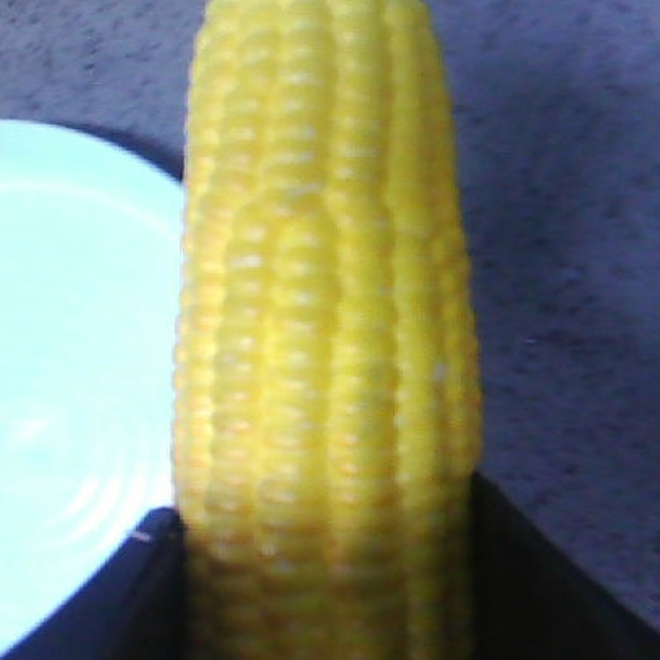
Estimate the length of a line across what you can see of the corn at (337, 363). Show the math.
Physical size ≈ 4.2 cm
Opposite edges: (177, 366), (478, 362)
Apparent size = √((478 - 177)² + (366 - 362)²) = 301 px
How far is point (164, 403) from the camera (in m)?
0.228
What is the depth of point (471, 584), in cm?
10.5
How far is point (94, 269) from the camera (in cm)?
23.3
